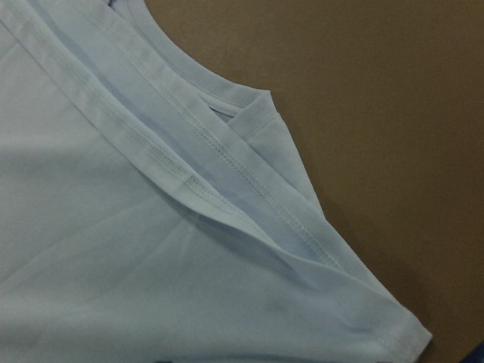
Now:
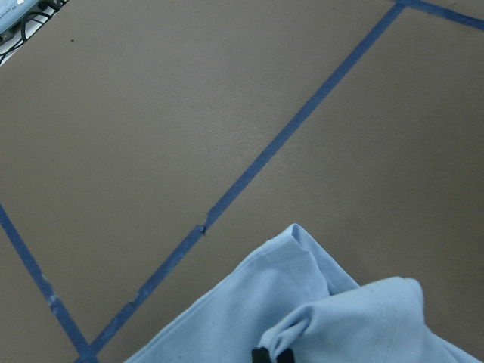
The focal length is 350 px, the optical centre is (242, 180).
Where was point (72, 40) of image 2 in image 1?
out of view
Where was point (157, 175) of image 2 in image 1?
out of view
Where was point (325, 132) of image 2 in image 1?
out of view
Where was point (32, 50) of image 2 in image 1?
out of view
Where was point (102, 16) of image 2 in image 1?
out of view
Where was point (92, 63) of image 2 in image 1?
out of view
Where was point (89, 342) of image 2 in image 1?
out of view
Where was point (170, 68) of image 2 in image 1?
out of view
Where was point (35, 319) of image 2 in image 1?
out of view
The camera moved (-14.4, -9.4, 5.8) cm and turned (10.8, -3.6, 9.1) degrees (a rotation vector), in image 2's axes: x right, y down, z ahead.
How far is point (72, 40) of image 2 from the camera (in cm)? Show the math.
In image 1: out of view, so can't triangulate
Depth ≈ 44.7 cm
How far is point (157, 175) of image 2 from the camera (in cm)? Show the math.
In image 1: out of view, so can't triangulate
Depth ≈ 31.5 cm
